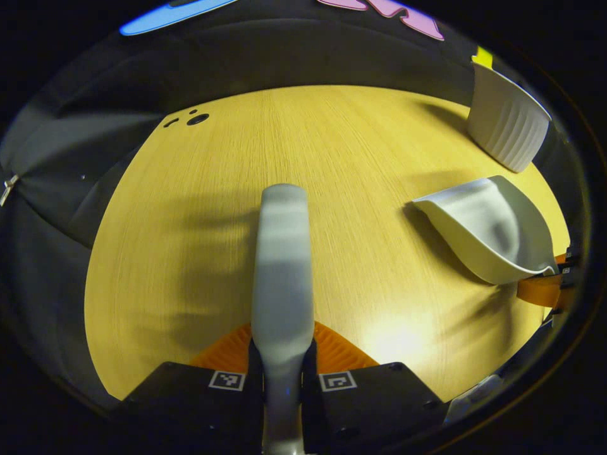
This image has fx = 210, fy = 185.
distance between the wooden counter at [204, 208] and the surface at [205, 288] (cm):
10
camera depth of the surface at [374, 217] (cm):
20
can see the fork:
0
